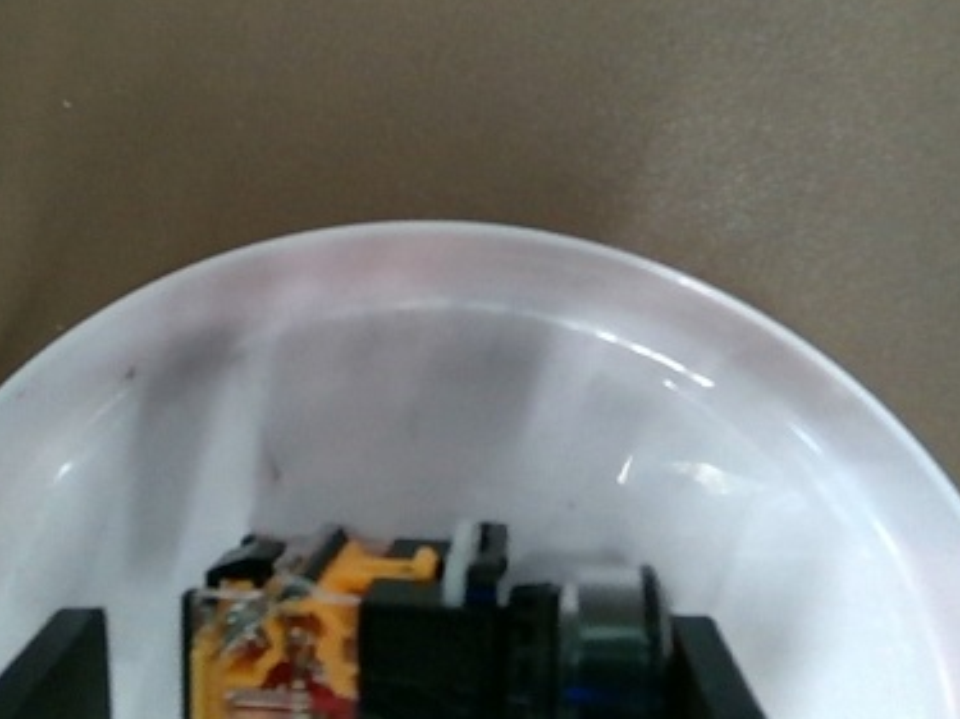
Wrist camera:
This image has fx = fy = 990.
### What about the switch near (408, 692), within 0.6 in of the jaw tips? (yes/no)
No

